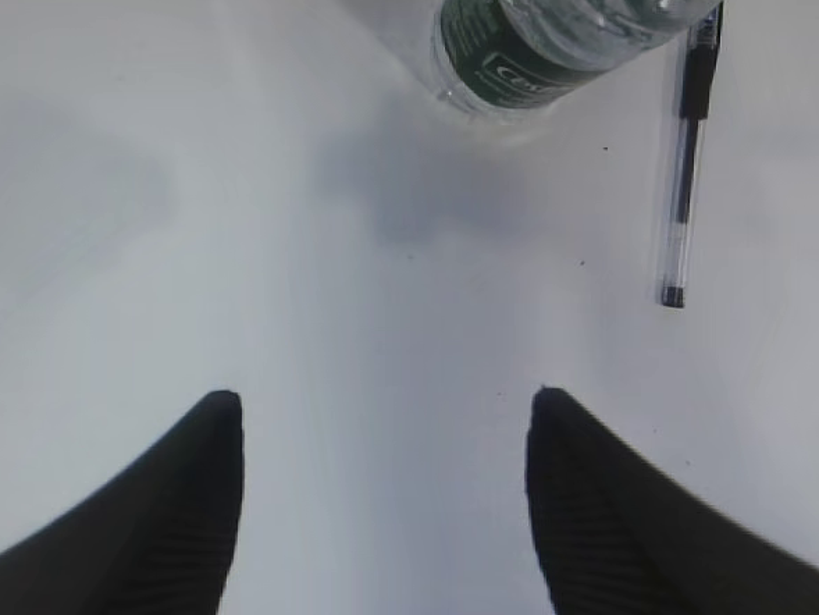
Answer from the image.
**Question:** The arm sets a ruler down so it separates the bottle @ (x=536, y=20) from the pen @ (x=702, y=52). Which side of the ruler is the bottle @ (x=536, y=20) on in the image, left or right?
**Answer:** left

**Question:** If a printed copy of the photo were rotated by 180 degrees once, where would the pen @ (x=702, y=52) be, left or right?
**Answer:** left

